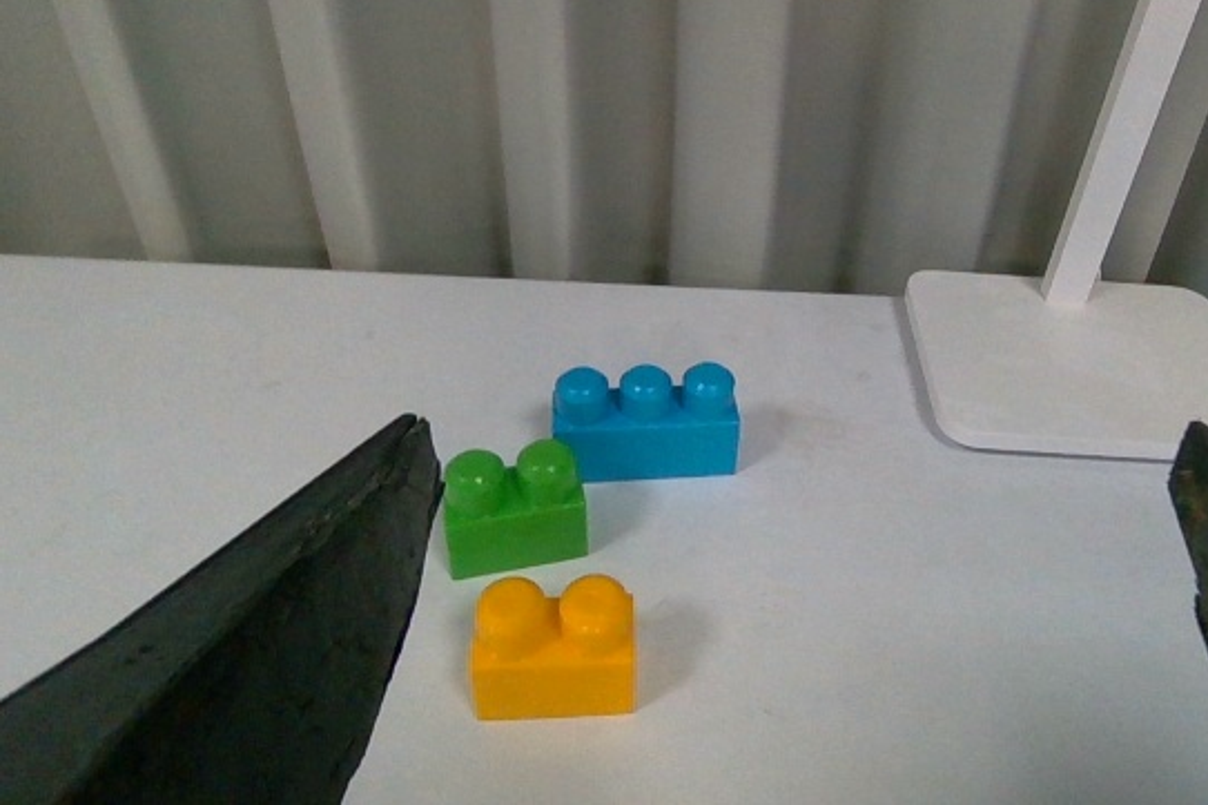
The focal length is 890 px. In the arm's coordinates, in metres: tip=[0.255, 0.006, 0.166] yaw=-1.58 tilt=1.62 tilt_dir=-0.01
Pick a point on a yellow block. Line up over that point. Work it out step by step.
Yellow block: at (556, 647)
Where the gripper would land: below the image
Error right in the image ≈ -0.063 m
Error up in the image ≈ 0.157 m
Image right, in the arm's axes = (cos(yaw), sin(yaw)) = (cos(-1.58), sin(-1.58)) = (-0.009, -1.000)
Image up, in the arm's axes = (-sin(yaw), cos(yaw)) = (1.000, -0.009)
Move = error right × image right + error up × image up = -0.063 × (-0.009, -1.000) + 0.157 × (1.000, -0.009) = (0.158, 0.062) m
Goal = tip + move = (0.255, 0.006) + (0.158, 0.062) = (0.413, 0.068) m
Length of the move = √(0.158² + 0.062²) = 0.170 m
Lined up to begin with (within 0.02 m)? 0.170 ≥ 0.02, so no
